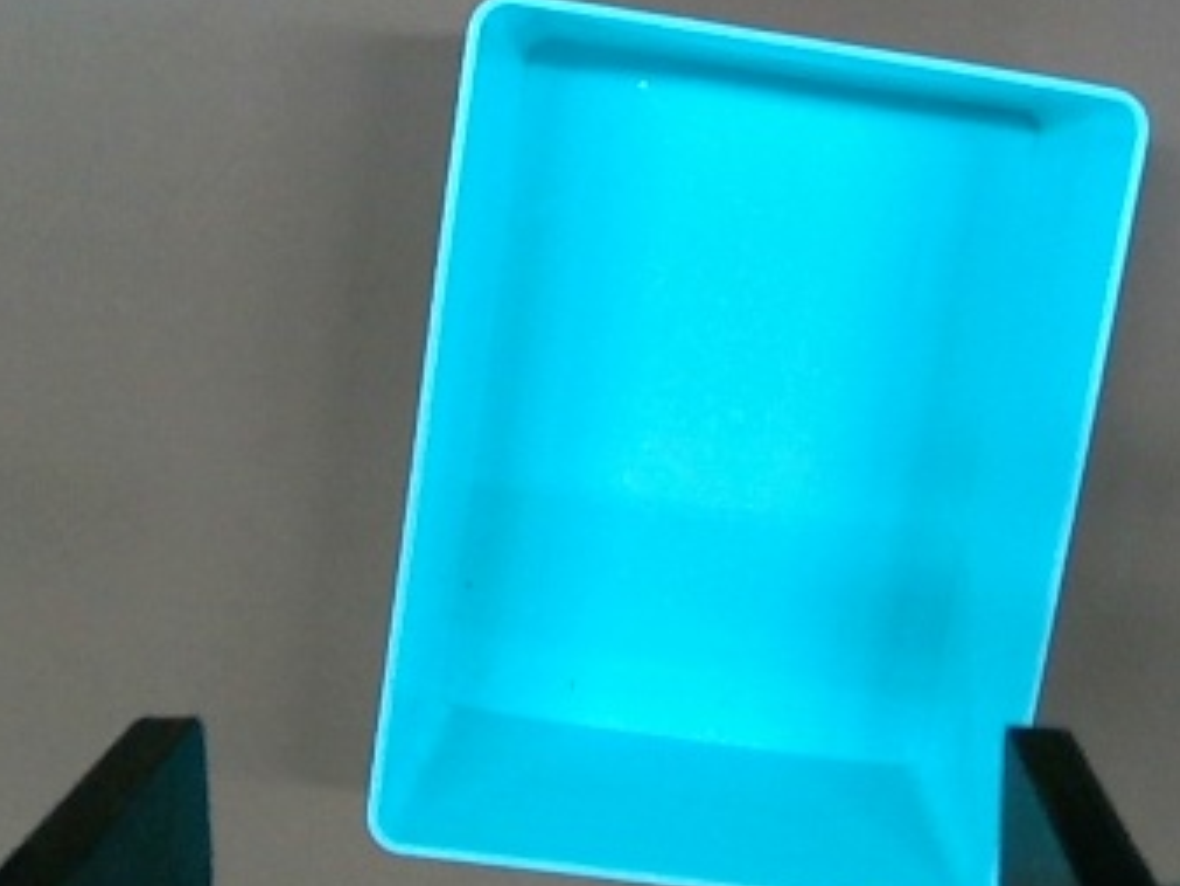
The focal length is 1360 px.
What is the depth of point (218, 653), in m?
0.59
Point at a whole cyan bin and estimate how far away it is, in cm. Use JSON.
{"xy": [765, 485], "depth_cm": 58.6}
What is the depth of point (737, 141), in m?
0.57
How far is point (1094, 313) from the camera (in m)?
0.49
